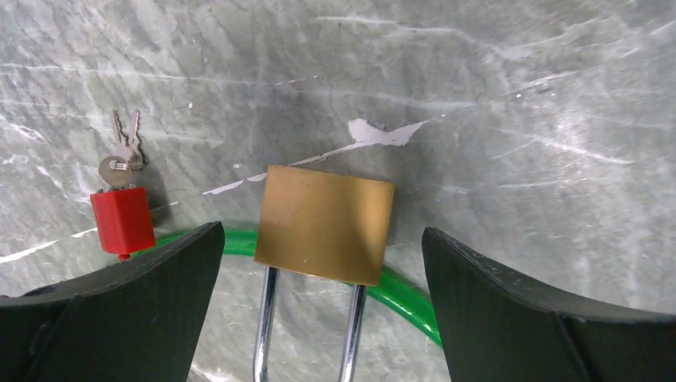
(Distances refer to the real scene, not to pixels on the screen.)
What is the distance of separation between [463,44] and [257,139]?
9.9 cm

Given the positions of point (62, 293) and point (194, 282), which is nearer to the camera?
point (62, 293)

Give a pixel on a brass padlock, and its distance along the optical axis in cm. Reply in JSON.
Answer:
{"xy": [324, 225], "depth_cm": 14.6}

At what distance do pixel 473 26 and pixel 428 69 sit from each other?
22 millimetres

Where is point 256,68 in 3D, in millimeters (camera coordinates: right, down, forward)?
(-37, -57, 155)

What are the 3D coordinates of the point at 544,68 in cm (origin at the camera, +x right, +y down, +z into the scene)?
(8.1, -4.8, 13.2)

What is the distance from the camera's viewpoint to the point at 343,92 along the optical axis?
0.150 metres

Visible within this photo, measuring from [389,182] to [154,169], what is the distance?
124mm

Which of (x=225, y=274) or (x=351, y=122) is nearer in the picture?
(x=351, y=122)

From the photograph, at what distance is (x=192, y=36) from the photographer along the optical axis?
0.157 metres

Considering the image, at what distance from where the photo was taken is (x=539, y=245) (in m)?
0.151

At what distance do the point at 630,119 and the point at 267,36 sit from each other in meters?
0.151

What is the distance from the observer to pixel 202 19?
0.154m

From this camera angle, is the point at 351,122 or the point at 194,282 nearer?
the point at 194,282

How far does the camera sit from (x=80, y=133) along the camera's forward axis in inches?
7.26

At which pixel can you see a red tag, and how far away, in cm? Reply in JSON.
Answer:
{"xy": [121, 216], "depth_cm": 16.1}

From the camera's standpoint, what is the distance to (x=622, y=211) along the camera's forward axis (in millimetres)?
141

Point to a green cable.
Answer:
[414, 290]

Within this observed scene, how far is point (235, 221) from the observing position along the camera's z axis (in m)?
0.180

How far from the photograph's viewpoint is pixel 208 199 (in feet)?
0.589
